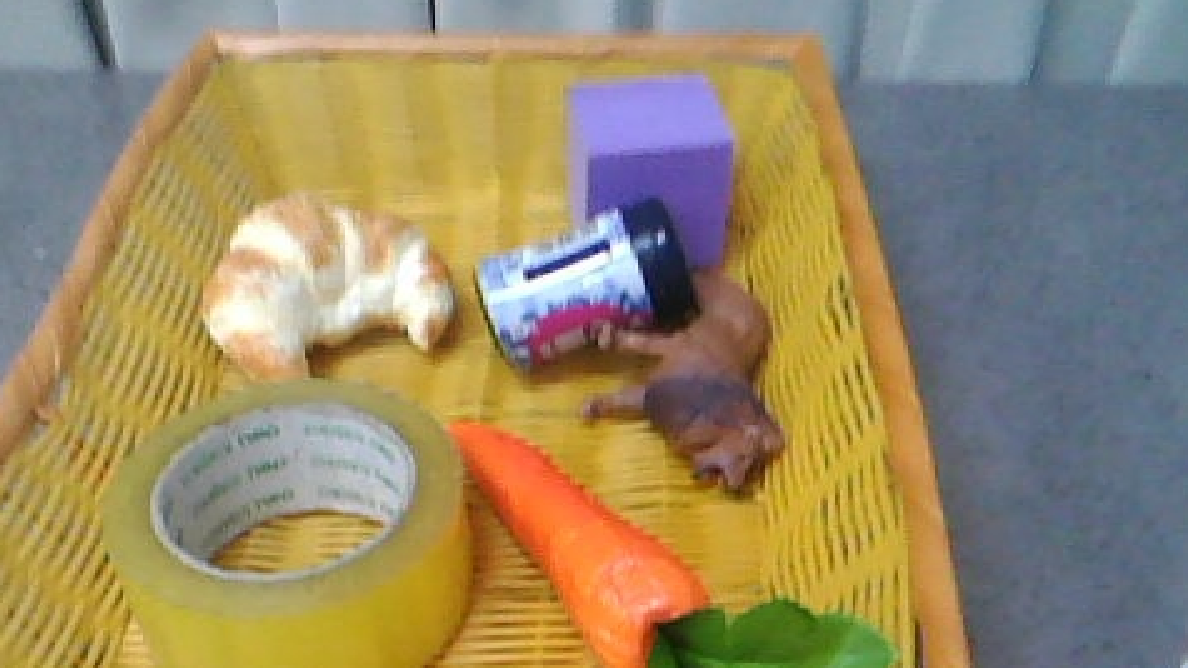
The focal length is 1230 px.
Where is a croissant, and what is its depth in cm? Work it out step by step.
Position in the image: (316, 271)
Endpoints: (203, 307), (435, 253)
Apparent size = √((435 − 203)² + (307 − 253)²) = 238 px
Real size ≈ 9.3 cm
Distance = focal length × real size / apparent size = 1230 × 9.3 / 238 = 48.1 cm
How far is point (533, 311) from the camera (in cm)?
46.2
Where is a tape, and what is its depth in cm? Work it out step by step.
Position in the image: (321, 639)
Endpoints: (135, 613), (462, 482)
Apparent size = √((462 − 135)² + (613 − 482)²) = 352 px
Real size ≈ 10.4 cm
Distance = focal length × real size / apparent size = 1230 × 10.4 / 352 = 36.3 cm
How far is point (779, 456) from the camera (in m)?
0.436
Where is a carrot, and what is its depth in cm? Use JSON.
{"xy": [621, 581], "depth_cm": 36.6}
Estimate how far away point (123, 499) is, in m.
0.380
